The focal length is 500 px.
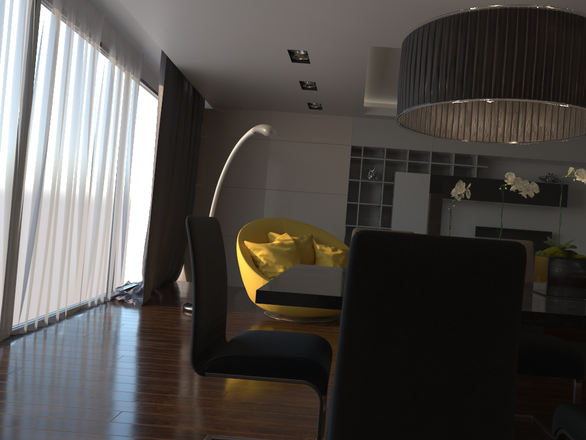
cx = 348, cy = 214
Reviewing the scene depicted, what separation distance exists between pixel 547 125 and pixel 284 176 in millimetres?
5350

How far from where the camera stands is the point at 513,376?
1091mm

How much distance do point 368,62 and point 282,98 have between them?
147cm

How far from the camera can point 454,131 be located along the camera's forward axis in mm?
2219

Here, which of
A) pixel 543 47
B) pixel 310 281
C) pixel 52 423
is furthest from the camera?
pixel 52 423

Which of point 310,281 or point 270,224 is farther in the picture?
point 270,224

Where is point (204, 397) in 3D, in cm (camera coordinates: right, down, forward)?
(-77, 97, 269)

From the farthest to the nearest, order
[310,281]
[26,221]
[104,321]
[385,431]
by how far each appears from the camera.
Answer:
1. [104,321]
2. [26,221]
3. [310,281]
4. [385,431]

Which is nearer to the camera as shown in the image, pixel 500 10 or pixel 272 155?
pixel 500 10

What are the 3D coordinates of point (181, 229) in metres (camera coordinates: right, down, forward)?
(-2.22, 0.19, 6.70)

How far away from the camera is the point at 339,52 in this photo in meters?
4.47

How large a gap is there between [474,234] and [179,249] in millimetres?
4174

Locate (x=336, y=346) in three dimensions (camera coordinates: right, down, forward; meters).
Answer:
(-0.10, 1.05, 4.02)

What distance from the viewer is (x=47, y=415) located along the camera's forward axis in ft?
7.57

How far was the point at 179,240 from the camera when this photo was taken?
6719mm

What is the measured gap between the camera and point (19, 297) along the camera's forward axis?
355cm

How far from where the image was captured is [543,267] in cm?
196

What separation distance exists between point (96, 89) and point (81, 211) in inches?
43.6

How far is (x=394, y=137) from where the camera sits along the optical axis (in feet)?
23.1

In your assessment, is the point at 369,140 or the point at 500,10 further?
the point at 369,140

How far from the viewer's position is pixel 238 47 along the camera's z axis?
4.54 metres

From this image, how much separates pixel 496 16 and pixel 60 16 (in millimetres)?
3541

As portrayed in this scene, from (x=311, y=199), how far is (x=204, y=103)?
209cm
